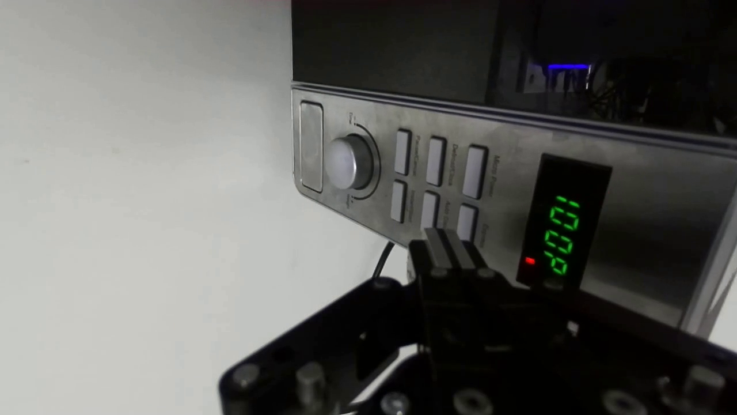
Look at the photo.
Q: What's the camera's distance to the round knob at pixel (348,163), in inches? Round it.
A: The camera is 9 in from the round knob at pixel (348,163).
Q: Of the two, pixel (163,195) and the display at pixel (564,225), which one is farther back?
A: The farther one is pixel (163,195).
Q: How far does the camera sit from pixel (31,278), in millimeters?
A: Around 220 mm.
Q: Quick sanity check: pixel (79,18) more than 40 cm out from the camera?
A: No
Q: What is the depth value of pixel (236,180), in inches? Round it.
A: The depth is 11 in.
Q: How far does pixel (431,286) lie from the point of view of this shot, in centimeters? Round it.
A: Maybe 12 cm.
